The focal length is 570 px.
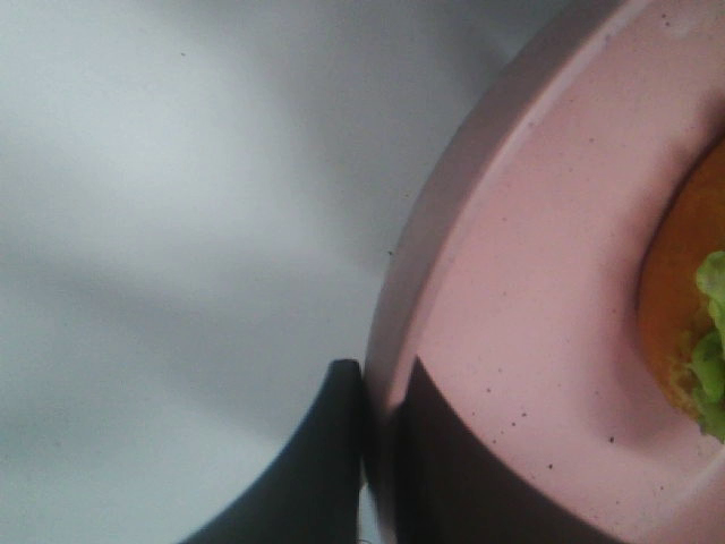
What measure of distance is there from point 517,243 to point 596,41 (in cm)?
5.7

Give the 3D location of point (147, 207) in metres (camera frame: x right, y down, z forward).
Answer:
(-0.076, -0.016, 0.200)

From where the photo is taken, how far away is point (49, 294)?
0.19 meters

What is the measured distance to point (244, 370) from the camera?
0.823 feet

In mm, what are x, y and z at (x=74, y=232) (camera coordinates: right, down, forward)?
(-96, -6, 190)

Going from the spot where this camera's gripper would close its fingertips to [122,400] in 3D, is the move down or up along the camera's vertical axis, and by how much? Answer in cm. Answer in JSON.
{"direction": "down", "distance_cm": 2.7}

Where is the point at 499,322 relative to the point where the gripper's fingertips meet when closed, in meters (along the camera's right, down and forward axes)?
(0.033, -0.014, 0.017)

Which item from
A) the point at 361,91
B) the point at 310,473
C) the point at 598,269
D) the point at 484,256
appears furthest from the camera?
the point at 361,91

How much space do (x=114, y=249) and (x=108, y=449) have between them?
86 millimetres

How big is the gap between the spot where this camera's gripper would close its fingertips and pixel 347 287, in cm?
14.7

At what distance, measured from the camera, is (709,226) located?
0.470 feet

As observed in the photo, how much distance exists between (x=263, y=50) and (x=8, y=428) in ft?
0.53

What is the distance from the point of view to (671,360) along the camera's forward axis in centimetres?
15.4

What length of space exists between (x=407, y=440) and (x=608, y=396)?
0.10m

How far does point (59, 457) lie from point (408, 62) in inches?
8.20

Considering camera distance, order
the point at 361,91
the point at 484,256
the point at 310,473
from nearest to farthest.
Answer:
the point at 310,473 → the point at 484,256 → the point at 361,91

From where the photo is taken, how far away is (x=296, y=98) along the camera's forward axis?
21.6 cm

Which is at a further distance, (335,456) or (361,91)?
(361,91)

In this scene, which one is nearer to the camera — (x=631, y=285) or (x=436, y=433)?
(x=436, y=433)

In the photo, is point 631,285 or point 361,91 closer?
point 631,285

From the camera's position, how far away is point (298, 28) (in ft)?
0.68

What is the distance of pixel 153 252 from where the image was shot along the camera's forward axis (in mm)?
208

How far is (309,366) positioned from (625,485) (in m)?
0.15

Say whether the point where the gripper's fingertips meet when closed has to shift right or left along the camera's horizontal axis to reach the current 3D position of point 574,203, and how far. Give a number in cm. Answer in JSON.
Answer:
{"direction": "right", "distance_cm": 5.0}

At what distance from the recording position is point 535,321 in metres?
0.14

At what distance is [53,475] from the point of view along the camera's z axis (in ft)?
0.72

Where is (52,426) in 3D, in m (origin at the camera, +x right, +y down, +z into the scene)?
(-0.115, 0.065, 0.213)
